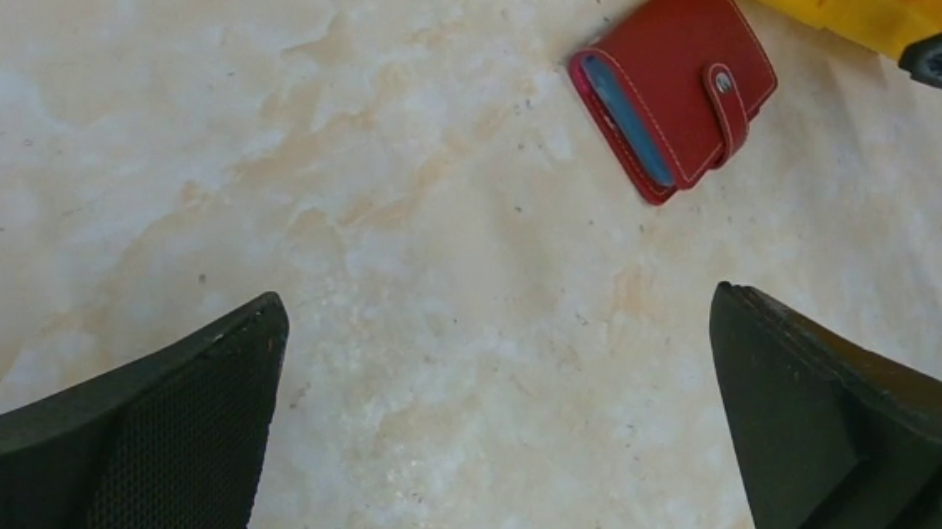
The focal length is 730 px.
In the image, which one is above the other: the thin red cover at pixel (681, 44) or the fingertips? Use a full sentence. The thin red cover at pixel (681, 44) appears above the fingertips in the image.
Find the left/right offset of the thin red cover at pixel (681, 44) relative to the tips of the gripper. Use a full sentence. The sideways correction needed to align the end effector with the thin red cover is 7.7 cm to the right.
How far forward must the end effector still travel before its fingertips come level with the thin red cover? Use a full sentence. Depth-wise, along the approach, the thin red cover lies in front of the fingers by 18.5 cm.
